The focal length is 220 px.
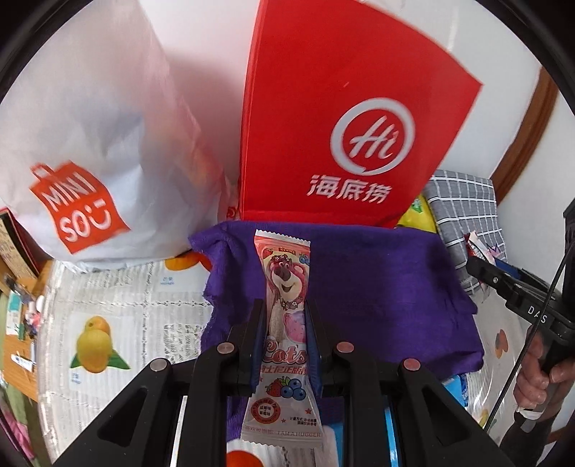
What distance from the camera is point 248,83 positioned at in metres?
0.128

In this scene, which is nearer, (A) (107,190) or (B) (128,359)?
(A) (107,190)

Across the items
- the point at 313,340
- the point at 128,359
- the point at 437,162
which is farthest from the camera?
the point at 437,162

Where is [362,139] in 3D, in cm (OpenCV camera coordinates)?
(6.9, -9.7, 16.7)

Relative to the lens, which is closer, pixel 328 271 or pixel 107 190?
pixel 107 190

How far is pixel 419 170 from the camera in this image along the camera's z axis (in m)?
0.205

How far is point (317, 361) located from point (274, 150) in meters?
0.160

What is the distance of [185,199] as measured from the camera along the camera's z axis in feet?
0.591

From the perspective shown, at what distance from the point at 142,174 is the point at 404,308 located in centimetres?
30.7

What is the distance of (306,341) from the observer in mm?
101

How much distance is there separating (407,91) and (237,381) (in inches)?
8.64

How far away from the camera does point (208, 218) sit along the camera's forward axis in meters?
0.224

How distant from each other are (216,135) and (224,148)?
2.4 cm

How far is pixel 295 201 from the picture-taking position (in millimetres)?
227

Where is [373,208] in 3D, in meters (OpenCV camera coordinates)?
(0.108, -0.050, 0.248)

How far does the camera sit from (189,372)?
0.214 ft

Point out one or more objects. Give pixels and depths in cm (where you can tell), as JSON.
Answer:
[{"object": "purple cloth", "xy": [377, 280], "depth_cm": 26.4}, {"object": "white Miniso plastic bag", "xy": [90, 144]}, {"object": "long pink bear snack bar", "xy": [286, 287], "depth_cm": 11.9}, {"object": "red paper bag", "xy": [345, 119], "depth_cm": 15.0}, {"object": "fruit-print sheet", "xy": [119, 316], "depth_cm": 17.9}]

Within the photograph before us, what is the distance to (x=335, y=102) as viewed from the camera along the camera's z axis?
0.137 m
